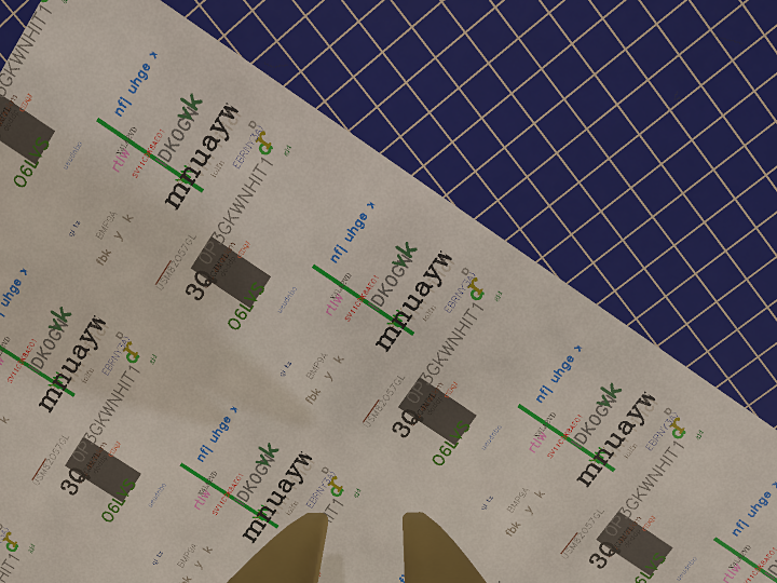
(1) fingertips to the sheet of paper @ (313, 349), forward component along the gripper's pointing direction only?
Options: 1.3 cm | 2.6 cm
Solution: 2.6 cm
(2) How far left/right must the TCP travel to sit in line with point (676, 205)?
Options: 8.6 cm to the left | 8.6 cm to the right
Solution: 8.6 cm to the right
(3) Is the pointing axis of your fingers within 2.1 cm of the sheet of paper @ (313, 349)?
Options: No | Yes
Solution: No
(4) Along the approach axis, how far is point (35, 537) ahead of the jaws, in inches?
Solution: 1.1 in
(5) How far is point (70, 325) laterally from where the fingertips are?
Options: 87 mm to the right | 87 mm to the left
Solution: 87 mm to the left
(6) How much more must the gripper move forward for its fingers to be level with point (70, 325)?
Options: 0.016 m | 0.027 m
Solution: 0.027 m
